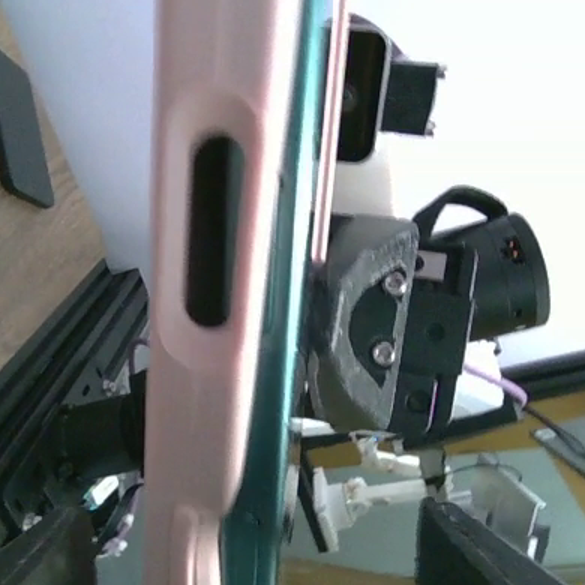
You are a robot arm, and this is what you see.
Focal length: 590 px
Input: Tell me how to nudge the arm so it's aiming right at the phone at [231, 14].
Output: Move 0.2 centimeters to the left and 7.4 centimeters up to align with the phone at [231, 14].
